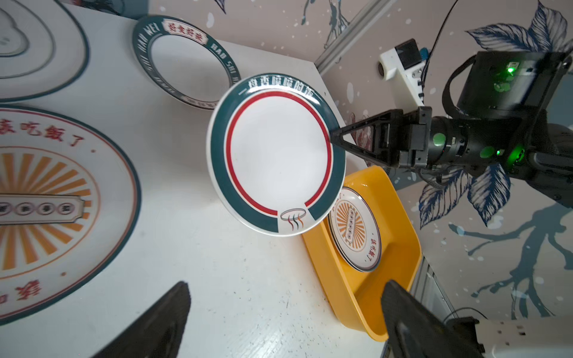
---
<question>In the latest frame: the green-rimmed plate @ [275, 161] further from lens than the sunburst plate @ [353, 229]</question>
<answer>no</answer>
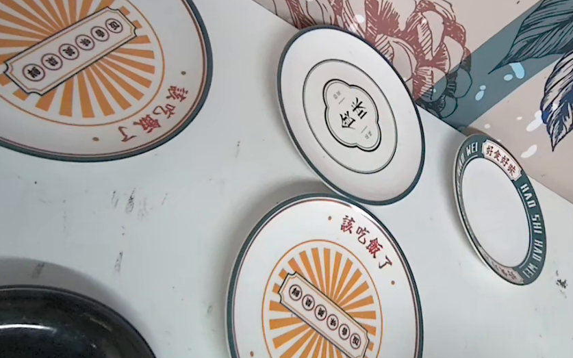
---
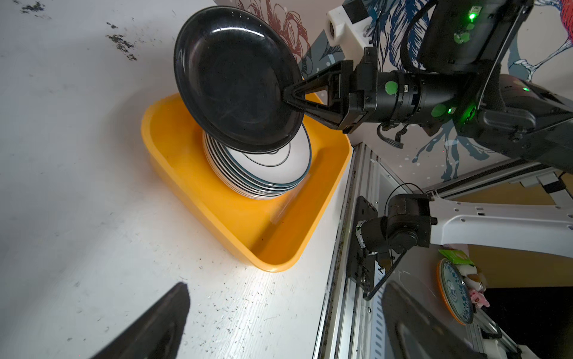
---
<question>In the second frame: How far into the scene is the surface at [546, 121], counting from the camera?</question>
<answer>~55.1 cm</answer>
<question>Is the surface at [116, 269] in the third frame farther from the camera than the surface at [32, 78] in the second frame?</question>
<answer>no</answer>
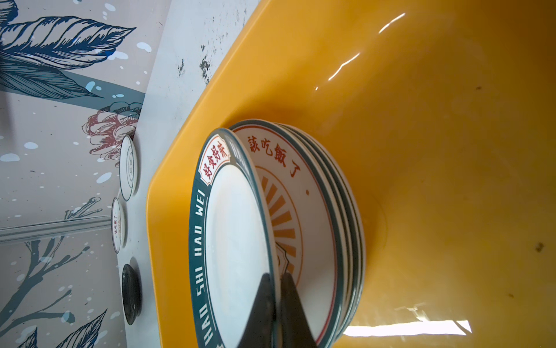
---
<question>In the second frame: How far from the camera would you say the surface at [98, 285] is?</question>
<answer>~30.7 cm</answer>
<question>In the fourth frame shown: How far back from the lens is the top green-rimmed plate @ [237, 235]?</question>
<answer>~15.0 cm</answer>
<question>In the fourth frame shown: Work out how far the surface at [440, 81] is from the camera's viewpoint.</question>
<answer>~11.2 cm</answer>
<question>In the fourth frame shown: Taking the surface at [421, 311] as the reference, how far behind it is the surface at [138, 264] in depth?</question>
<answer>~43.2 cm</answer>
